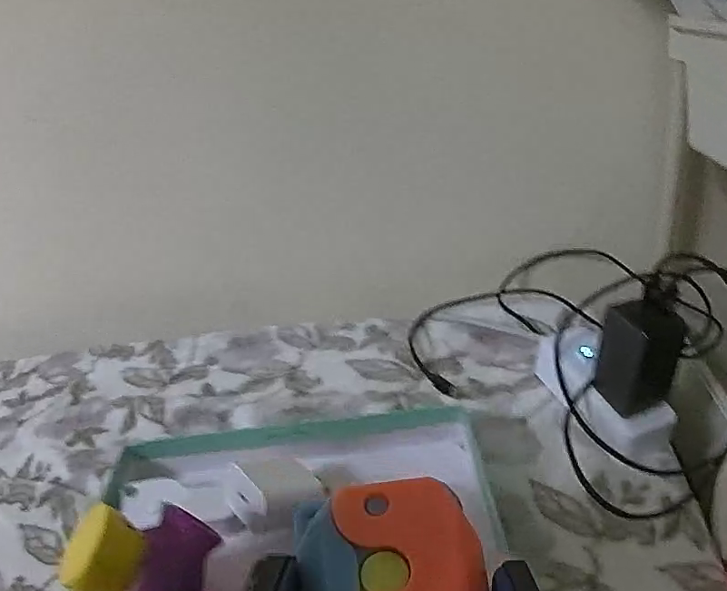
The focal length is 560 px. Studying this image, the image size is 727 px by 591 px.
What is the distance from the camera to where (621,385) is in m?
0.312

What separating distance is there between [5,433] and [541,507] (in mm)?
440

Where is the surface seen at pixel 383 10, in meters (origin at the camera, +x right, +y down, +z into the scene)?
(0.014, -0.244, 0.429)

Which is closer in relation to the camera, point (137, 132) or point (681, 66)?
point (681, 66)

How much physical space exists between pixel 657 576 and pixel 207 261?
1.510ft

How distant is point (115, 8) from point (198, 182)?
0.628ft

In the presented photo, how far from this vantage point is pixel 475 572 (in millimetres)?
102

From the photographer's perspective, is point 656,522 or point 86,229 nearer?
point 656,522

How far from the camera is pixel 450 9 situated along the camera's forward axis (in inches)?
16.74

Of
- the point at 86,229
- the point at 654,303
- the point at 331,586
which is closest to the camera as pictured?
the point at 331,586

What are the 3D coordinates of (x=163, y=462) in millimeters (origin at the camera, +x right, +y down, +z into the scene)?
(-135, 106, 344)

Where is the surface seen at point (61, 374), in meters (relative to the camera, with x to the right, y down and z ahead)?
(-0.299, 0.063, 0.491)

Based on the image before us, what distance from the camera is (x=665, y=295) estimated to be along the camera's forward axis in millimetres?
290

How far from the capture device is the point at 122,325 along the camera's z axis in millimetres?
559

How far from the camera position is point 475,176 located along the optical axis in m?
0.490

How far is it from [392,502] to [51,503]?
1.099ft

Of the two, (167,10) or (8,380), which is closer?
(167,10)

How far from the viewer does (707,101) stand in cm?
36.6

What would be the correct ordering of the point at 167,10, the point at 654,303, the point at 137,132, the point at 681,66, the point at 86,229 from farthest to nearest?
the point at 86,229, the point at 137,132, the point at 167,10, the point at 681,66, the point at 654,303

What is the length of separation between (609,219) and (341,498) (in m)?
0.467

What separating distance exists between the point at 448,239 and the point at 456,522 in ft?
1.390

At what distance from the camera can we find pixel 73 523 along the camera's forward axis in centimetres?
31.6

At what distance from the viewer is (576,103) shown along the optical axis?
0.452 meters
